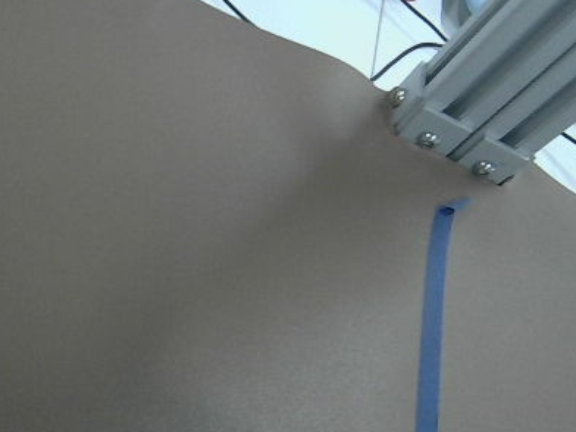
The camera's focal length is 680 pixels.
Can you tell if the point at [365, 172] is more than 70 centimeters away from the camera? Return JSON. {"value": false}
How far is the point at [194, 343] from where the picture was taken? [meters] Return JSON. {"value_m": 0.233}
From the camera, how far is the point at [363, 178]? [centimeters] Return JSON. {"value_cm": 31.3}
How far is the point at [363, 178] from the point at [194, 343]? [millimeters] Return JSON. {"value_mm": 120}
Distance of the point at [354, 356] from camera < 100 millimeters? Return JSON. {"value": false}
